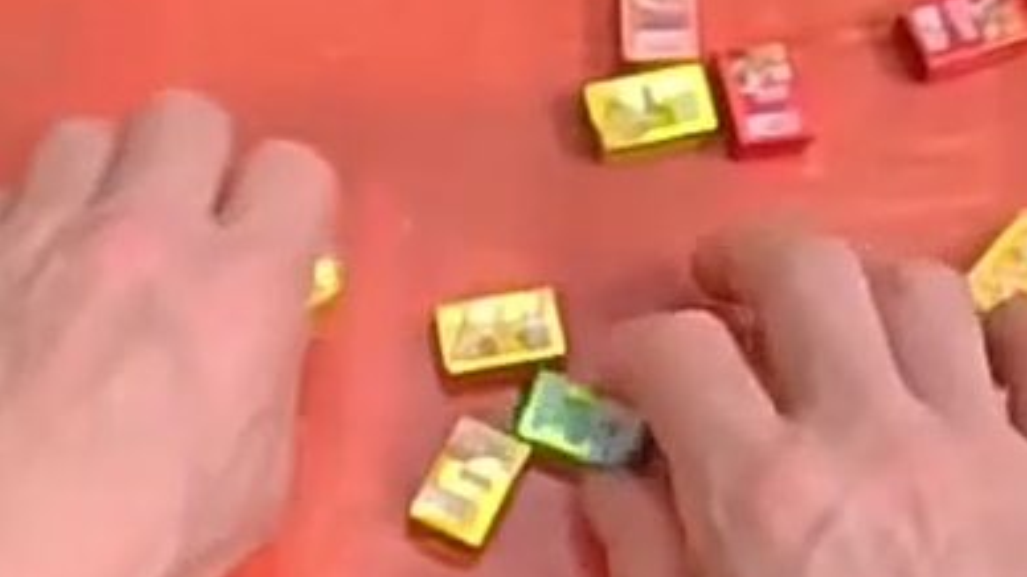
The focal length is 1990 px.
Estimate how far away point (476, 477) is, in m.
0.405
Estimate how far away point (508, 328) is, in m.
0.414
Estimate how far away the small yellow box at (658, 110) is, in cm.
43.4
